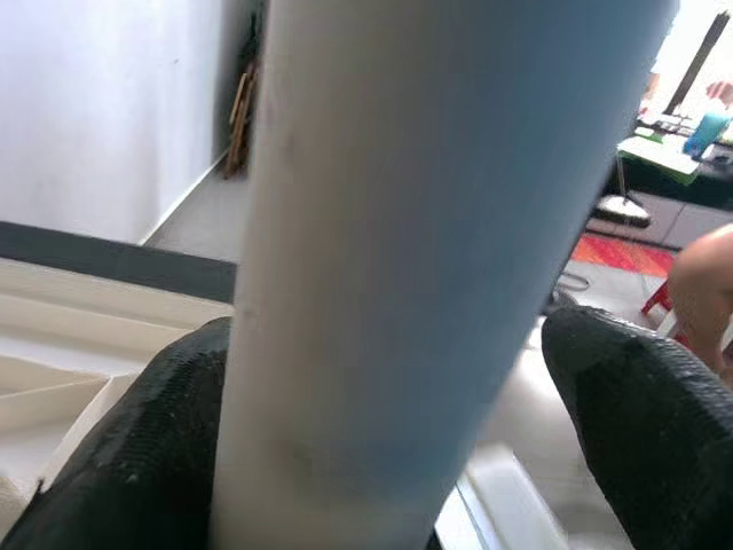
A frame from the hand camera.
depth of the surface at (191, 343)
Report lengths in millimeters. 75 millimeters from the camera.
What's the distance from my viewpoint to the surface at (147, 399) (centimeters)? Roughly 6.3 centimeters from the viewpoint.
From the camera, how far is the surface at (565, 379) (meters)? 0.086 meters.
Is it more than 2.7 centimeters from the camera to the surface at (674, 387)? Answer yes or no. yes
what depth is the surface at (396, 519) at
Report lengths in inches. It's roughly 2.4 inches from the lens.
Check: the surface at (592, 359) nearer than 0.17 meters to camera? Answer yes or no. yes
